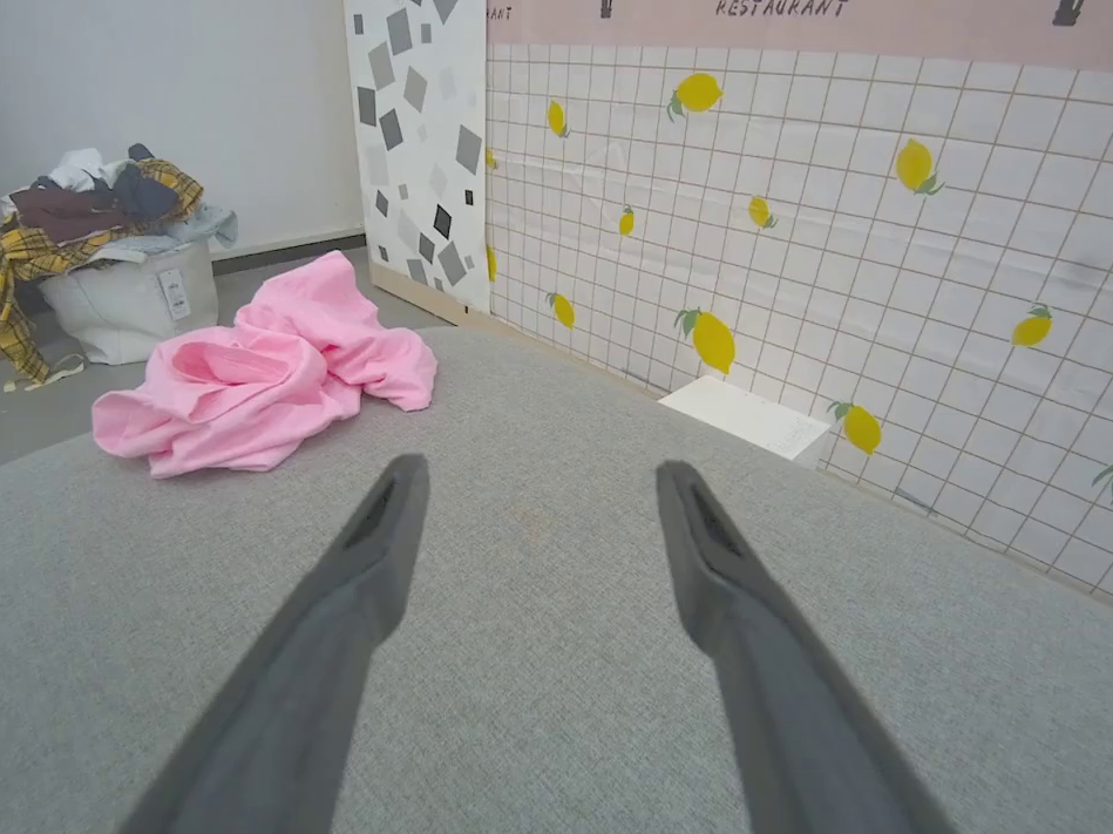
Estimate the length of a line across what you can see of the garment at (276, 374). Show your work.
Actual span ~ 20.2 cm
Edge pixels: (104, 451), (383, 327)
Apparent span = sqrt((383 - 104)**2 + (451 - 327)**2) = 305 px
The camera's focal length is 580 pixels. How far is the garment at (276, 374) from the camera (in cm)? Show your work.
Distance from the camera = focal length * actual span / apparent span = 580 * 20.2 / 305 = 38.4 cm
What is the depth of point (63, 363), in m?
1.326
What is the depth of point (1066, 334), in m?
0.618
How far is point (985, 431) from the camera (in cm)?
70.8
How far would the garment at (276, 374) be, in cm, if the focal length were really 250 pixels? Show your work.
Distance from the camera = focal length * actual span / apparent span = 250 * 20.2 / 305 = 16.6 cm
